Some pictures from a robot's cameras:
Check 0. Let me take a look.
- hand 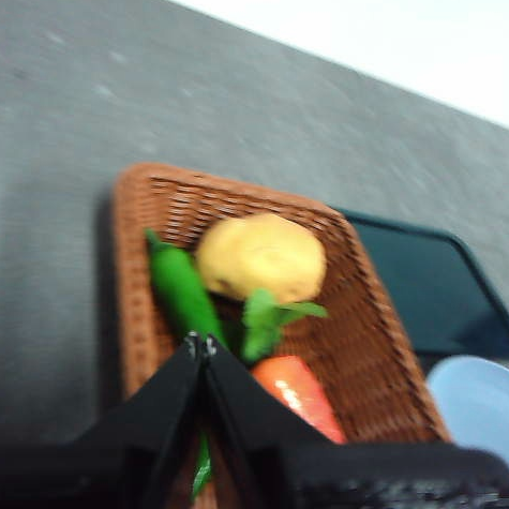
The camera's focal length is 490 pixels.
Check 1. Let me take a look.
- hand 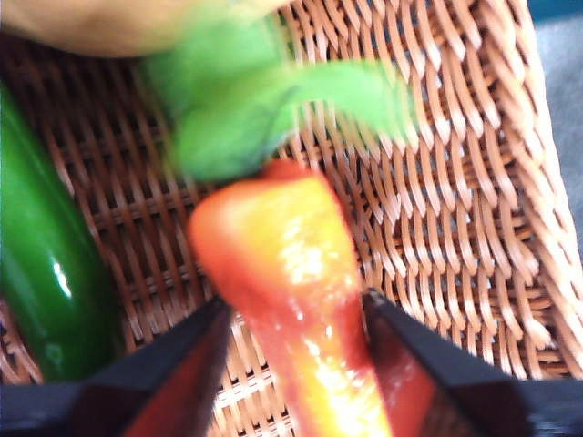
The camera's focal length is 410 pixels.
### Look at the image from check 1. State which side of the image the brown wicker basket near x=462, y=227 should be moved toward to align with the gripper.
left

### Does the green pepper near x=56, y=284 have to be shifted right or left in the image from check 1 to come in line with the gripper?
right

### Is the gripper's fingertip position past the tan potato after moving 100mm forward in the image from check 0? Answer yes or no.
no

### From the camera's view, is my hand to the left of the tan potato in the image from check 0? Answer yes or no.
yes

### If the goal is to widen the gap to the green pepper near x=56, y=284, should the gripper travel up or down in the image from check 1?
down

